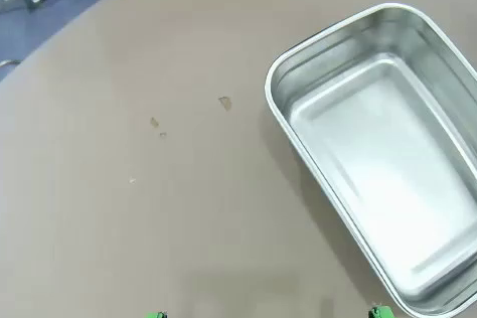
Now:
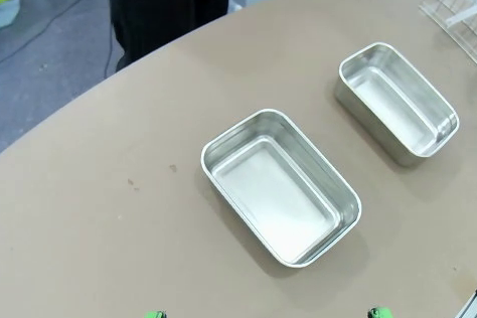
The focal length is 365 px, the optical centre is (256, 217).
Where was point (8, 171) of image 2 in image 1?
[2, 109]
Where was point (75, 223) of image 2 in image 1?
[71, 186]
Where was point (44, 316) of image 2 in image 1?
[26, 317]
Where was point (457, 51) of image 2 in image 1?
out of view
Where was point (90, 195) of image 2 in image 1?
[94, 143]
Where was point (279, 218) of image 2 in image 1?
[404, 206]
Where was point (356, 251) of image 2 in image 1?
out of view
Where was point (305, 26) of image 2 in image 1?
out of view
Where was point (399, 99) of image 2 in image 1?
out of view
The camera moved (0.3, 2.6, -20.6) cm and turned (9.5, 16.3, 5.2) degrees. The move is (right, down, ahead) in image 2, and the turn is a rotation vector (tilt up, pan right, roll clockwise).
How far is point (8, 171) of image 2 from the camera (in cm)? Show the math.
In image 1: (2, 109)
Lens distortion: too large to triangulate
Depth by eye ≈ 43.9 cm
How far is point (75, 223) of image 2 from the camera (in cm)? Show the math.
In image 1: (71, 186)
Lens distortion: too large to triangulate
Depth by eye ≈ 43.2 cm
